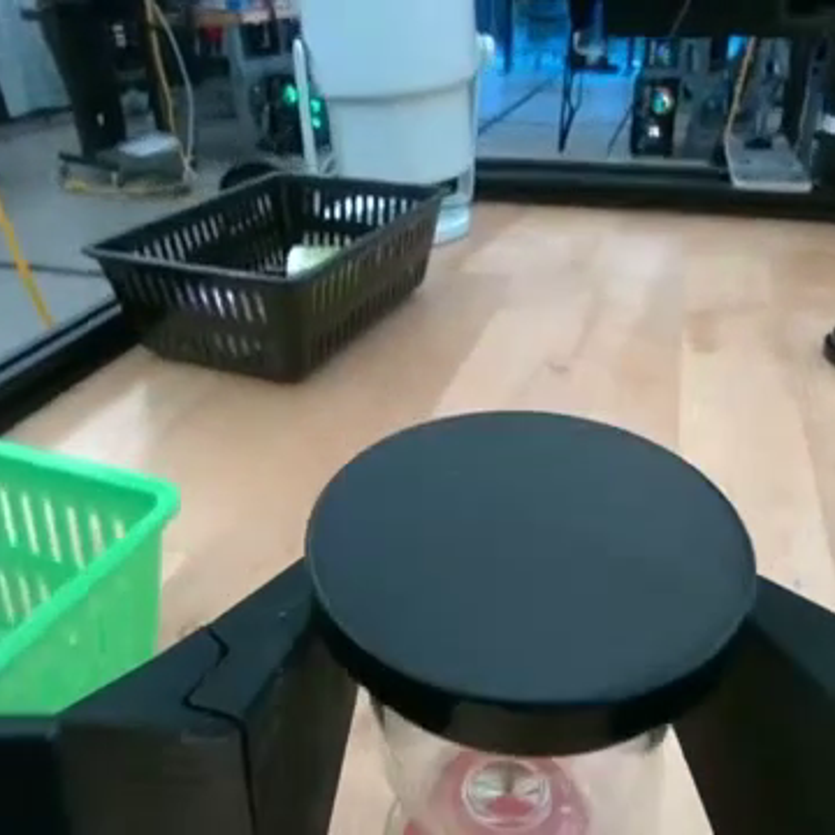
**Question:** Estimate the offset from the camera to the sand timer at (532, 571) in inches, expressed along x right, y down, z forward.
**Answer:** [0.4, 0.6, 2.9]

